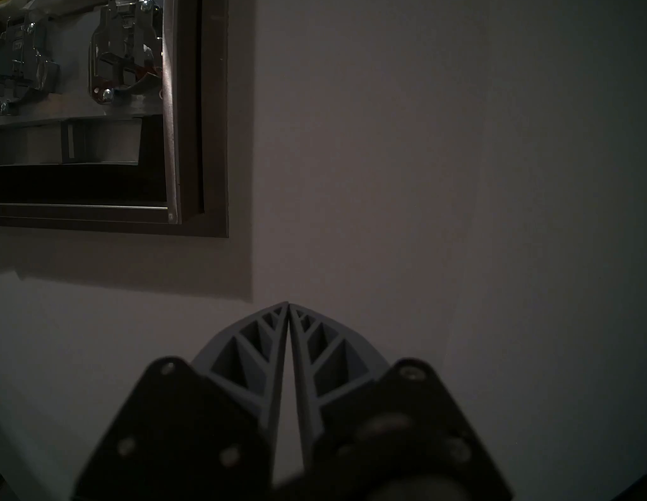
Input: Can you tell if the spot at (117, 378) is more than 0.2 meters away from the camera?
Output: Yep.
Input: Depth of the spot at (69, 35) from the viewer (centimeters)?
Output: 20.4 centimeters.
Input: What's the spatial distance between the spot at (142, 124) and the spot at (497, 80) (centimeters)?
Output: 32.8 centimeters.
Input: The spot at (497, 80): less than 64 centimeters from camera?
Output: Yep.
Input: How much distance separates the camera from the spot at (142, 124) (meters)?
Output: 0.228 meters.
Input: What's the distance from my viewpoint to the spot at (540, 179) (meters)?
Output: 0.301 meters.
